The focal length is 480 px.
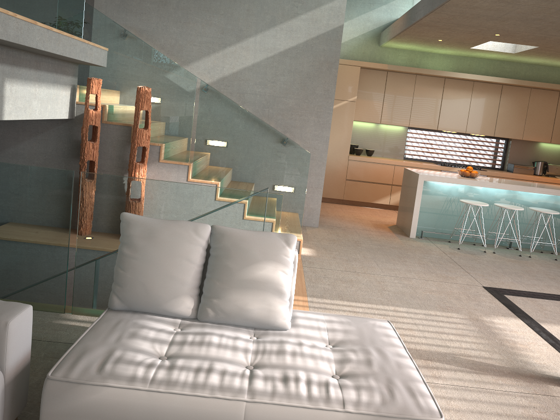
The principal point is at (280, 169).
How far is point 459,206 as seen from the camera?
685 cm

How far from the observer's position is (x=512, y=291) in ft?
15.9

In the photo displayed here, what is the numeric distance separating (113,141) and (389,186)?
5.20 metres

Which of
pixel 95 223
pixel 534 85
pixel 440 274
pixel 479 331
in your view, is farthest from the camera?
pixel 534 85

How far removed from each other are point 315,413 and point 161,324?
3.07ft

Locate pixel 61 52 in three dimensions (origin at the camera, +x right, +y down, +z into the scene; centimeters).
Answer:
(-182, -98, 403)

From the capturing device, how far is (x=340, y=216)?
25.2ft

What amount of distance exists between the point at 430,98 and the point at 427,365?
21.1 feet

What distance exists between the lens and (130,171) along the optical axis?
501cm

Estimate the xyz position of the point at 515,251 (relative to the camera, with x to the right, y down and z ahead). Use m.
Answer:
(3.23, 1.13, 6.62)

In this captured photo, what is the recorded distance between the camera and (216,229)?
259 centimetres

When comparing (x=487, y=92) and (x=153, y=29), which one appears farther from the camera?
(x=487, y=92)

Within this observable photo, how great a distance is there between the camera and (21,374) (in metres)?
2.03

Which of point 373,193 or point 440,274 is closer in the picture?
point 440,274

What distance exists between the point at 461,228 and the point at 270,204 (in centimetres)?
416

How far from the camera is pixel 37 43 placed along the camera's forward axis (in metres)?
3.63

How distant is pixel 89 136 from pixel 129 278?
311 cm

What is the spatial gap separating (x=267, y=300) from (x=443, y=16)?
497 cm

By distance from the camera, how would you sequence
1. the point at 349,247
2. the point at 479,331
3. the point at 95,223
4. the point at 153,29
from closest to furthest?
the point at 95,223 → the point at 479,331 → the point at 349,247 → the point at 153,29

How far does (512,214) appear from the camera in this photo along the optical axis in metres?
6.86

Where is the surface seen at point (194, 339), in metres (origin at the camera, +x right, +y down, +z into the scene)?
(-0.40, 0.80, 2.27)

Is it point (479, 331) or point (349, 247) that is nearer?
point (479, 331)

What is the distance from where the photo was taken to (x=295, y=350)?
2263mm
